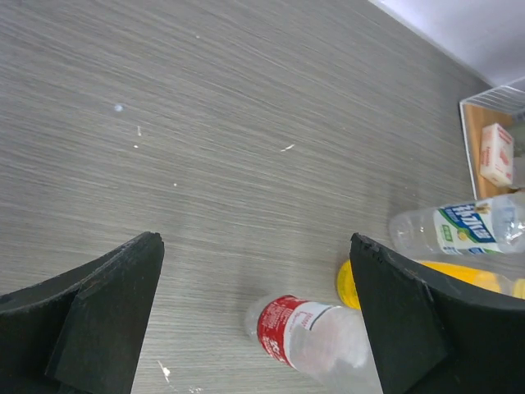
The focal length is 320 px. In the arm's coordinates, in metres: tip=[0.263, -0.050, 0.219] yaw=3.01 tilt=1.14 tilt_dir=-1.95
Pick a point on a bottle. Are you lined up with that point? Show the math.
Bottle: at (317, 338)
Where the gripper would land if lowered straight down: (161, 252)
Error right in the picture ≈ 0.094 m
Error up in the picture ≈ -0.068 m
Picture right, in the arm's axes = (cos(yaw), sin(yaw)) = (cos(3.01), sin(3.01)) = (-0.991, 0.131)
Picture up, in the arm's axes = (-sin(yaw), cos(yaw)) = (-0.131, -0.991)
Move = error right · picture right + error up · picture up = 0.094 · (-0.991, 0.131) + (-0.068) · (-0.131, -0.991) = (-0.084, 0.080) m
New position = tip + move = (0.263, -0.050) + (-0.084, 0.080) = (0.179, 0.030) m
Length of the move = √((-0.084)² + 0.080²) = 0.116 m
Lined up (within 0.02 m)? 0.116 ≥ 0.02, so no
